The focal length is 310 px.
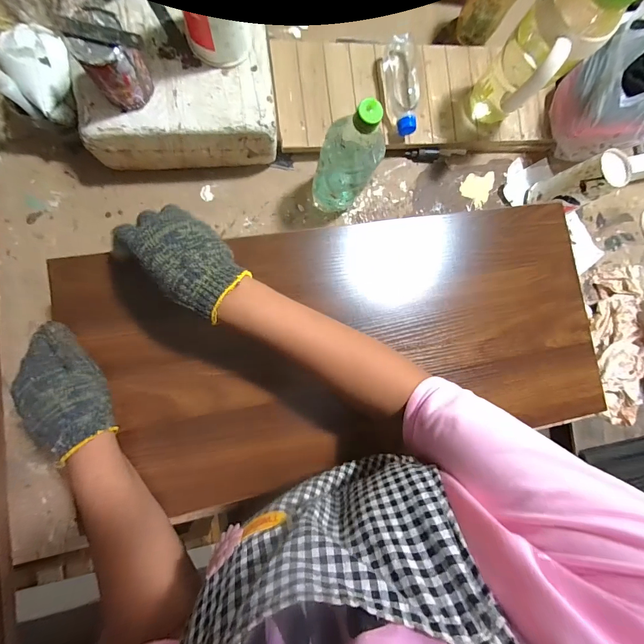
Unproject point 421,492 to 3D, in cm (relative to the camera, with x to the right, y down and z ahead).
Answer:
(7.5, 12.9, 23.7)

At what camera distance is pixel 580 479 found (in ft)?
0.643

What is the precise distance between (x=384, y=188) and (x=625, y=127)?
38.2 cm

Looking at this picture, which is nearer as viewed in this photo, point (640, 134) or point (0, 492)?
point (0, 492)

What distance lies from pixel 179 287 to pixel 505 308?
436mm

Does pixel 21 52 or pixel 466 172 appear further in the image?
pixel 466 172

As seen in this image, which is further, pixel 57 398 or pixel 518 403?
pixel 518 403

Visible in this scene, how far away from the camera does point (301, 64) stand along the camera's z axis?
1.683 feet

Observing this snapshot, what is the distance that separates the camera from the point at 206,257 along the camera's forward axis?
0.991 ft

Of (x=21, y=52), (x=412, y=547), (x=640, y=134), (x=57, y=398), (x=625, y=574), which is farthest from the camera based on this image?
(x=640, y=134)

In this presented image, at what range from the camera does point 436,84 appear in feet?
1.826

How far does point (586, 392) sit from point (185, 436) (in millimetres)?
554

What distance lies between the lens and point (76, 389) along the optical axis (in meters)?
0.322

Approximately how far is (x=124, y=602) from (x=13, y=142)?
0.629 meters

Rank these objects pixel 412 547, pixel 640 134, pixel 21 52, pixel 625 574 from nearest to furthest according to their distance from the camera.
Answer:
pixel 625 574
pixel 412 547
pixel 21 52
pixel 640 134

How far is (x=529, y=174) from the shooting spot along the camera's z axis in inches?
24.46

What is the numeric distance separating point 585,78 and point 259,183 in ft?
1.978

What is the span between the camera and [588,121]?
1.738 ft

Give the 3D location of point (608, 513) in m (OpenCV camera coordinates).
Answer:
(0.160, 0.107, 0.175)

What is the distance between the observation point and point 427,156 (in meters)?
0.574

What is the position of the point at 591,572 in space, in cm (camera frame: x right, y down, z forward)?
(13.7, 12.7, 15.9)

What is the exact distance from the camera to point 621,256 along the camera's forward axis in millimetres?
641

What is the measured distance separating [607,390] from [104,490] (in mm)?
798
